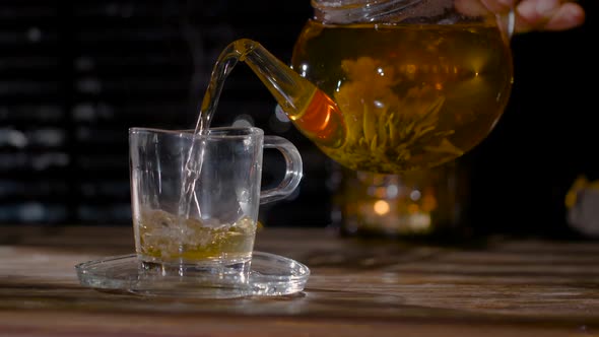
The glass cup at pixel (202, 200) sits 30.2 inches from the camera.
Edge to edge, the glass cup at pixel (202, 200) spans 3.4 inches.
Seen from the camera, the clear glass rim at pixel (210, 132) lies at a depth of 32.1 inches.
